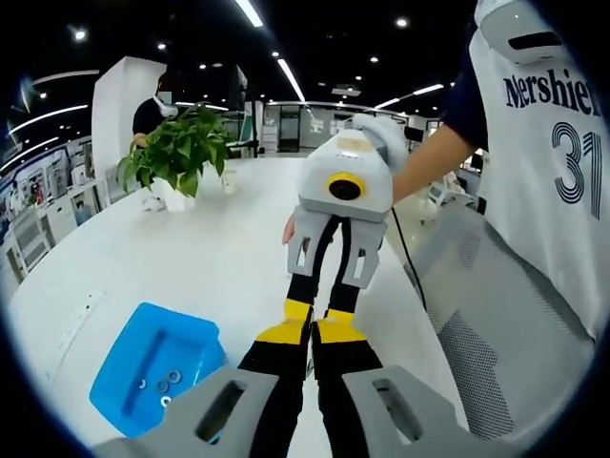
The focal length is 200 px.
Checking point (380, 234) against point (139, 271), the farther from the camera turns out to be point (139, 271).
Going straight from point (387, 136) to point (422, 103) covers 6.413 metres.
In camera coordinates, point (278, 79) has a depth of 4.169 metres.
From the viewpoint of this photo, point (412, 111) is 4.930 metres away.
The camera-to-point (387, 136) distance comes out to 0.135 metres.
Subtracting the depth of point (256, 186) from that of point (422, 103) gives 3.473 metres.
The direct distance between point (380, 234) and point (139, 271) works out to 0.432 metres.
